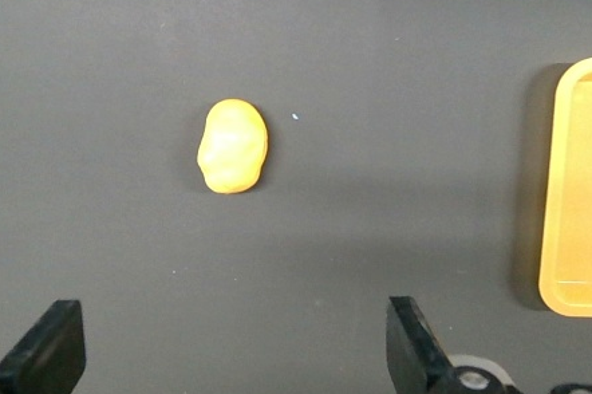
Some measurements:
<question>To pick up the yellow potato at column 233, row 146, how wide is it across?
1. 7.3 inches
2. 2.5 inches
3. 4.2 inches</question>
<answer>2</answer>
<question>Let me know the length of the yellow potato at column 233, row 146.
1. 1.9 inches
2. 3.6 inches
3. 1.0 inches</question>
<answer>2</answer>
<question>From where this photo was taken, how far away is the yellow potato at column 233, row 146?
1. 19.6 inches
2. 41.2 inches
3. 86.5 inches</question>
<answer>1</answer>
